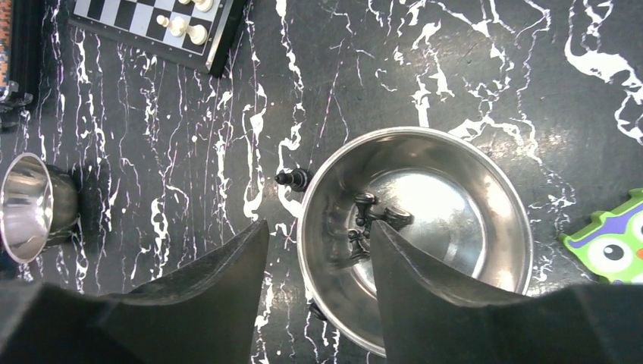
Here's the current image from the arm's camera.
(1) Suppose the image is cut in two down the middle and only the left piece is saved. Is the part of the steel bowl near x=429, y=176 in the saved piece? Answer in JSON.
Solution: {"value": "no"}
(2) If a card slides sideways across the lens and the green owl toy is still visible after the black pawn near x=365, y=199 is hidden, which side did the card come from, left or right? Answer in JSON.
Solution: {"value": "left"}
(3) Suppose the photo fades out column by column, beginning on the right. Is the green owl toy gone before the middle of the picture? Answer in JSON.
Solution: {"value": "yes"}
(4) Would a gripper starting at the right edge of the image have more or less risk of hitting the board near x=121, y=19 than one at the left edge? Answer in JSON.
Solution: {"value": "less"}
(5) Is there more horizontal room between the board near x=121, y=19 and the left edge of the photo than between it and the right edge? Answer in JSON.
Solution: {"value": "no"}
